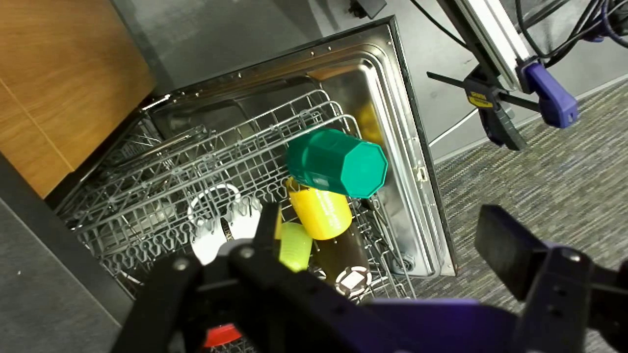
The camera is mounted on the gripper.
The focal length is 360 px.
The nearer to the camera, of the dish washing rack at x=138, y=211 and the green cup at x=336, y=163, is the green cup.
The direct distance between the green cup at x=336, y=163 and the dish washing rack at x=138, y=211 works out to 280 millimetres.
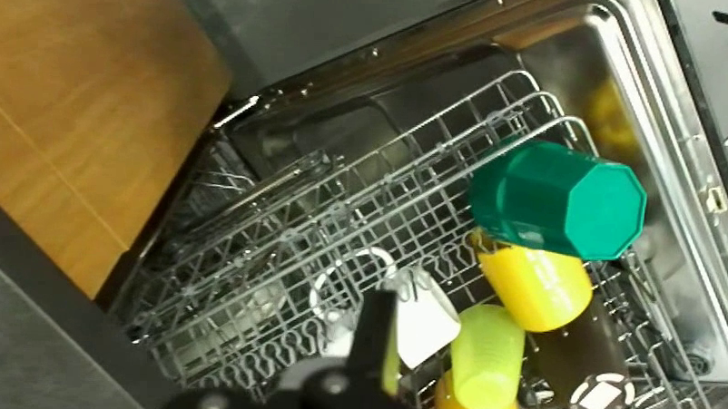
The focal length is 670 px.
The nearer to the camera, of the green cup at x=557, y=199 and the yellow cup at x=542, y=285, is the green cup.
The direct distance between the green cup at x=557, y=199 and the yellow cup at x=542, y=285 works out to 170 millimetres.
